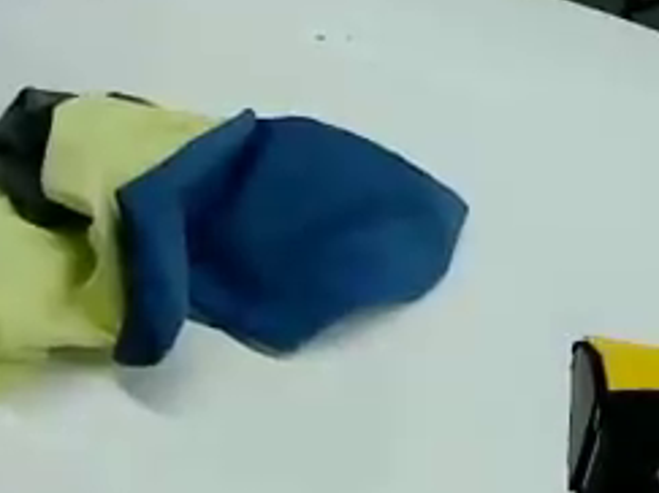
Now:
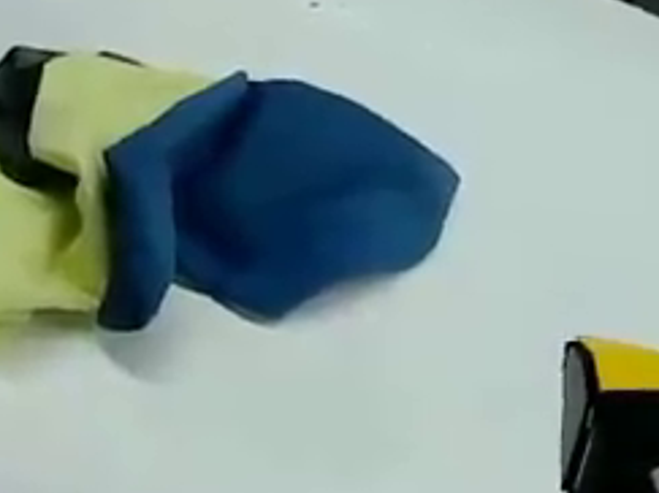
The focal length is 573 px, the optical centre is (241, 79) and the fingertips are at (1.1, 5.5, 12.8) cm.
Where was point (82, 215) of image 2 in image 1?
[96, 253]
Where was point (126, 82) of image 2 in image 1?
[136, 122]
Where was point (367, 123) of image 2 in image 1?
[375, 156]
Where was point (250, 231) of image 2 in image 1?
[263, 266]
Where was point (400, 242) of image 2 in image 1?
[409, 272]
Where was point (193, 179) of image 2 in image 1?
[205, 216]
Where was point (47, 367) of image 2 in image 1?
[64, 402]
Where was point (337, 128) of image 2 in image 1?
[346, 162]
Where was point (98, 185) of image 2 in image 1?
[111, 224]
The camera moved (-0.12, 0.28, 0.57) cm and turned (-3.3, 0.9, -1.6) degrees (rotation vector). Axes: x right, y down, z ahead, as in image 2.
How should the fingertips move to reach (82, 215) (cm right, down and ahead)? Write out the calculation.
Same point in image 1: (96, 253)
Lens distortion: small
With the camera's turn undone = (96, 253) rotated by (3.3, -0.9, 1.6) degrees = (84, 214)
Shift in x = 84 - 82 = 2 px, too small to triangulate
Estimated depth: about 24.8 cm
Right of the camera: about -7.2 cm
Down from the camera: about 6.2 cm
Offset = (right, down, depth) - fingertips = (-7.2, 6.2, 24.8) - (1.1, 5.5, 12.8) = (-8.3, 0.7, 12.0) cm
Is that point where the fingertips would close? no
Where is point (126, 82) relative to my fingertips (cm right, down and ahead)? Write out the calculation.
Same point in image 1: (136, 122)
Lens distortion: small
With the camera's turn undone = (136, 122) rotated by (3.3, -0.9, 1.6) degrees = (126, 86)
Shift in y = 86 - 82 = 4 px, too small to triangulate
Estimated depth: about 32.6 cm
Right of the camera: about -6.7 cm
Down from the camera: about 0.2 cm
Offset = (right, down, depth) - fingertips = (-6.7, 0.2, 32.6) - (1.1, 5.5, 12.8) = (-7.8, -5.3, 19.8) cm
Is that point where the fingertips would close? no
